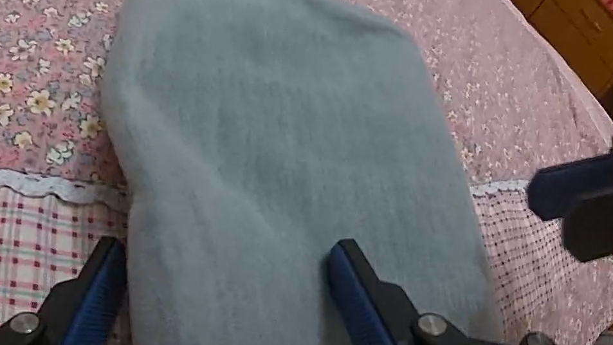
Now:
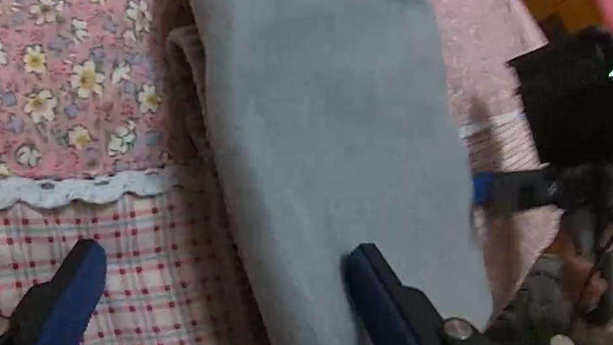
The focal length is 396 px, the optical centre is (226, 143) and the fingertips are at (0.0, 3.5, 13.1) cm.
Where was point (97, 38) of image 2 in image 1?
[55, 75]
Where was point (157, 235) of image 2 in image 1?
[75, 241]
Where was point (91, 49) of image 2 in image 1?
[48, 82]
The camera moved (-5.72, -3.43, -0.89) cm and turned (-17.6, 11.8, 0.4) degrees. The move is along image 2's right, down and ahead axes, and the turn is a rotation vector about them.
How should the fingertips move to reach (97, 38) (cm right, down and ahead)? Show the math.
Same point in image 1: (55, 75)
Lens distortion: noticeable, but triangulation still works here
Without the rotation = (55, 75) rotated by (17.6, -11.8, -0.4) degrees = (-84, -80)
Shift in x = -84 − 97 = -181 px
Pixels from centre = -84 − 226 = -310 px
Depth = (focal length × move right − pixels from centre × move ahead) ÷ shift = (396 × (-5.72) − (-310) × (-0.89)) ÷ (-181) = (-2265.12 − 275.9) ÷ (-181) = -2541.02 ÷ (-181) = 14.0 cm
Right of the camera ≈ -4.9 cm
Down from the camera ≈ -4.0 cm
From the fingertips = (right, down, depth) − fingertips = (-4.9, -4.0, 14.0) − (0.0, 3.5, 13.1) = (-4.9, -7.5, 0.9) cm
Between the fingers? no
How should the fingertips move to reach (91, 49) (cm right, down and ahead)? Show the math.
Same point in image 1: (48, 82)
Lens distortion: noticeable, but triangulation still works here
Without the rotation = (48, 82) rotated by (17.6, -11.8, -0.4) degrees = (-92, -71)
Shift in x = -92 − 91 = -183 px
Pixels from centre = -92 − 226 = -318 px
Depth = (focal length × move right − pixels from centre × move ahead) ÷ shift = (396 × (-5.72) − (-318) × (-0.89)) ÷ (-183) = (-2265.12 − 283.02) ÷ (-183) = -2548.14 ÷ (-183) = 13.9 cm
Right of the camera ≈ -5.1 cm
Down from the camera ≈ -3.5 cm
From the fingertips = (right, down, depth) − fingertips = (-5.1, -3.5, 13.9) − (0.0, 3.5, 13.1) = (-5.1, -7.0, 0.8) cm
Between the fingers? no
